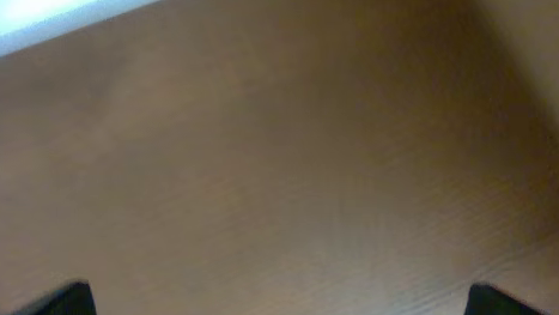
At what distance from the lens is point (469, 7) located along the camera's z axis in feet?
1.409

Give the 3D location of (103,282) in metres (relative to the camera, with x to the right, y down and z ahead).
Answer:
(-0.158, 0.112, 0.345)

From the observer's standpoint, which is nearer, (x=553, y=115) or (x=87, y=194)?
(x=87, y=194)

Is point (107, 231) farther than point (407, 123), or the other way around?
point (407, 123)

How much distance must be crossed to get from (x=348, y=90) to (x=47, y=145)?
301 mm

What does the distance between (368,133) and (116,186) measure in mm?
249

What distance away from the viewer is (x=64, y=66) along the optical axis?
38.7 centimetres

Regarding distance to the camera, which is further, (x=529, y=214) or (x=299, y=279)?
(x=529, y=214)

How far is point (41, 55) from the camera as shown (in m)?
0.388

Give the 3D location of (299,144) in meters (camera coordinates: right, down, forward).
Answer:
(0.020, -0.013, 0.384)

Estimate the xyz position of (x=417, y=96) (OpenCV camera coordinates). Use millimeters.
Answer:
(142, -63, 403)

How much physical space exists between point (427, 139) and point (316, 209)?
0.441 ft

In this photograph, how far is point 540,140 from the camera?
0.400 meters

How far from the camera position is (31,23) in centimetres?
39.1

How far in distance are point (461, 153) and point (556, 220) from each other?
11.2 cm

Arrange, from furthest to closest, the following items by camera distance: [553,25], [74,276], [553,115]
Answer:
1. [553,115]
2. [553,25]
3. [74,276]

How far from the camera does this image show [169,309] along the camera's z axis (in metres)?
0.343

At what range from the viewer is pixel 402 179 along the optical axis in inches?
15.05

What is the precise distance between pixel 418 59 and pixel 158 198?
0.987 feet

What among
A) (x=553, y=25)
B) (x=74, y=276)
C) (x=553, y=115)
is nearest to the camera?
(x=74, y=276)

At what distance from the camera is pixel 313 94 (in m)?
0.396

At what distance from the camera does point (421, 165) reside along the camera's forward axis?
15.22 inches

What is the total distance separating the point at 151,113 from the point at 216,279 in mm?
172
